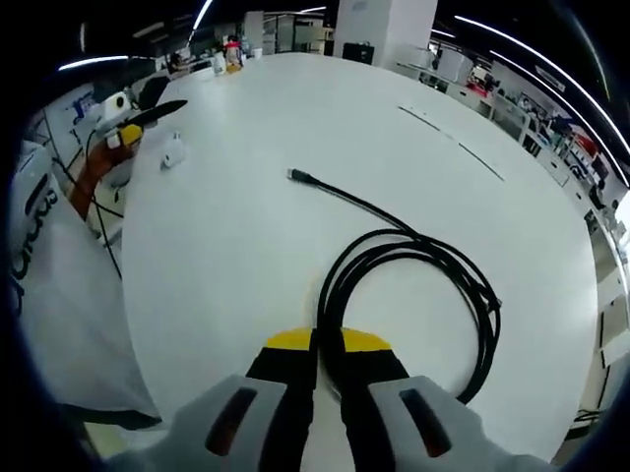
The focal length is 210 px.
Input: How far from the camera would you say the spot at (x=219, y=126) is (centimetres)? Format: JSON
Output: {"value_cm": 29.9}
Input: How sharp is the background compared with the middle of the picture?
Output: The background looks blurrier and less detailed than the middle of the picture.
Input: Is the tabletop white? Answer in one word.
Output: Yes
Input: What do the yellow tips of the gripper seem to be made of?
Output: They seem to be made of plastic or rubber.
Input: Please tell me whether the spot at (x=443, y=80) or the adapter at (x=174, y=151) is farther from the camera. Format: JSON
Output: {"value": "spot at (x=443, y=80)"}
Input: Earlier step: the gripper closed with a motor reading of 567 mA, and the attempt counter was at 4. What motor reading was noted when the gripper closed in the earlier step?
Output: The motor reading was 567 mA.
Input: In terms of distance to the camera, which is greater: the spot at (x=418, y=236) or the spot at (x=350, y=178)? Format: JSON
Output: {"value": "spot at (x=350, y=178)"}
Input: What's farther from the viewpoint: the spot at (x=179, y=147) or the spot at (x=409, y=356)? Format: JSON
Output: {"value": "spot at (x=179, y=147)"}
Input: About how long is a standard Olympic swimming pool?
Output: A standard Olympic swimming pool is 50 metres long.
